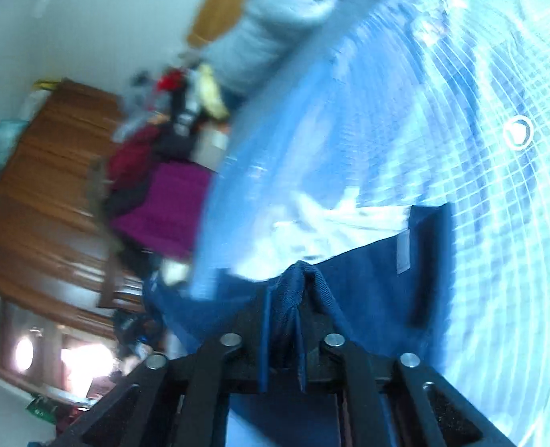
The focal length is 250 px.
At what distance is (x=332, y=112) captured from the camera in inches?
16.89

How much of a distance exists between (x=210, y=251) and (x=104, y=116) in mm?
1731

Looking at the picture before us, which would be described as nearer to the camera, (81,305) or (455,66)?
(455,66)

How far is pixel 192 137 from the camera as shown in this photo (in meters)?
1.254

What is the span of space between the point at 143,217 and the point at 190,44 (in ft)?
3.772

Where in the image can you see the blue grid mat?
(502, 203)

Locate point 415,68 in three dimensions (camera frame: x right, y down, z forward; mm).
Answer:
(214, -244, 274)

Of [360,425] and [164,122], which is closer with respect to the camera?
[360,425]

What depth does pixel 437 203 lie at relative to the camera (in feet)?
0.685

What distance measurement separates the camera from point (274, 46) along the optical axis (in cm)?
71.1

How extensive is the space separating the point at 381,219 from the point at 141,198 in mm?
1137

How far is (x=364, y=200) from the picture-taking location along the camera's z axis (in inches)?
11.71

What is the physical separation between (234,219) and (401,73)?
0.538m

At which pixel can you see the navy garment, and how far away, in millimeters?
(366,283), 243 millimeters

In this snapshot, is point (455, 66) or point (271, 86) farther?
point (271, 86)

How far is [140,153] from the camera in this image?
44.20 inches

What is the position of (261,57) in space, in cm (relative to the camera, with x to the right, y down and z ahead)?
(-5.6, -63.4, 77.6)

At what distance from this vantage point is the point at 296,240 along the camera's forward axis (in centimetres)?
39.2

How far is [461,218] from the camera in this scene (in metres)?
0.183
